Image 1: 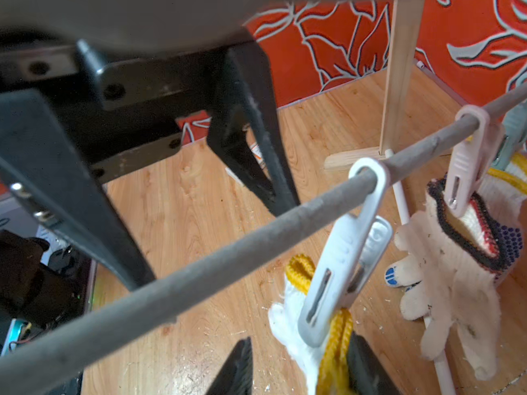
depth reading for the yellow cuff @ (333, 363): 8.5 centimeters
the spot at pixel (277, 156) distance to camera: 12.7 centimeters
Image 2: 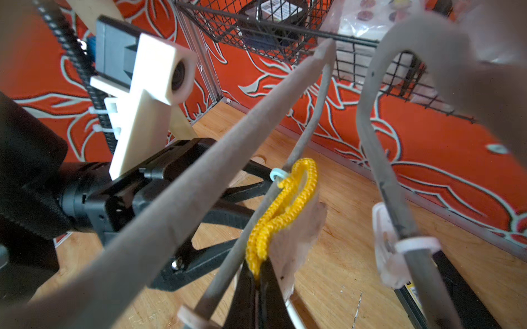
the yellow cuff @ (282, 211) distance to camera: 9.8 centimeters
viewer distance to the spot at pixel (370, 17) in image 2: 14.4 centimeters
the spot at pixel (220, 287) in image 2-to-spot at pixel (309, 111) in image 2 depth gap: 34.4 centimeters
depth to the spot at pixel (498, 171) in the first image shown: 18.1 centimeters
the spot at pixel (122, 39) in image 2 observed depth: 9.7 centimeters
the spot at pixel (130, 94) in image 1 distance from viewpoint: 11.6 centimeters
